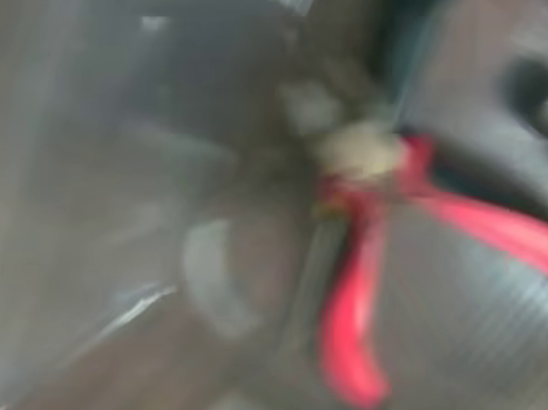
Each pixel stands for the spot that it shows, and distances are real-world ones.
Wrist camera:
- range the point at 393,286 to the point at 376,370: 31 mm
- the point at 21,90 depth from viewpoint: 213 mm
- the point at 376,370 distance to camera: 201 mm
